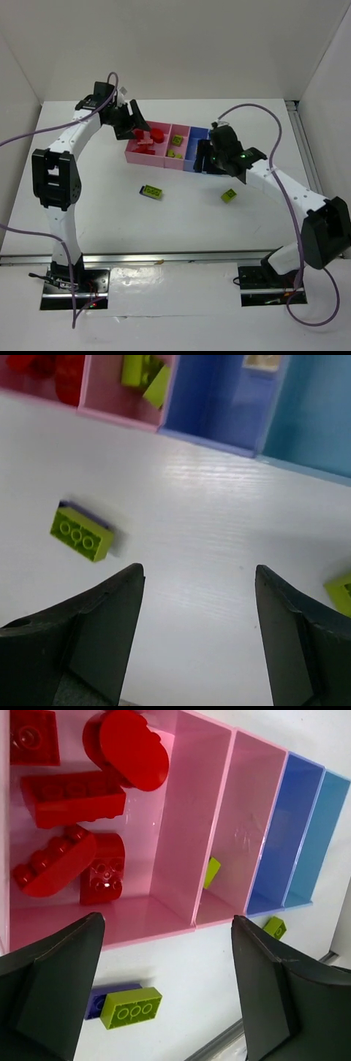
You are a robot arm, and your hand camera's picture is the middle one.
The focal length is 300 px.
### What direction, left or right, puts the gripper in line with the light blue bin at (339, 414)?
Right.

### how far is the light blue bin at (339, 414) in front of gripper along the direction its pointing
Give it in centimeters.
14.7 cm.

